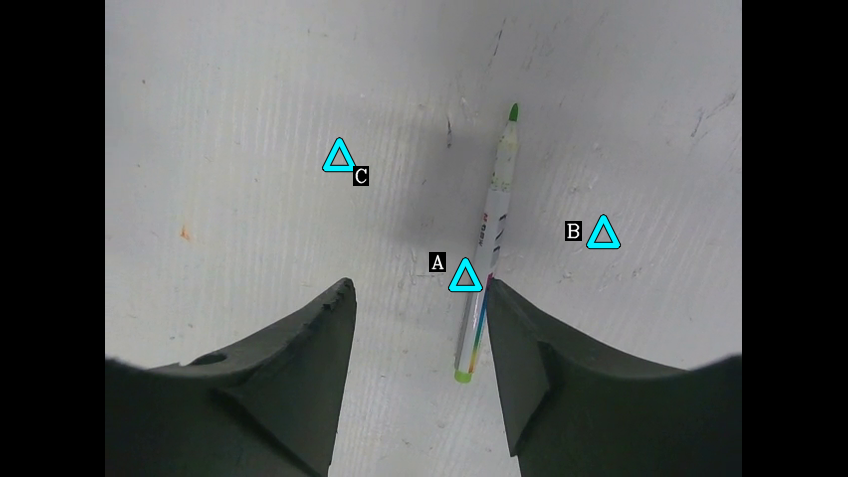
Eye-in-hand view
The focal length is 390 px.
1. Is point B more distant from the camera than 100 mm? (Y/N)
Y
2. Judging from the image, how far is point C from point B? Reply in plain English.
Taking depth into account, point C and point B are 125 mm apart.
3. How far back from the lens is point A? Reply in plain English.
Relative to the camera, point A sits at a depth of 188 mm.
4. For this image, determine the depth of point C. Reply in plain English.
The depth of point C is 181 mm.
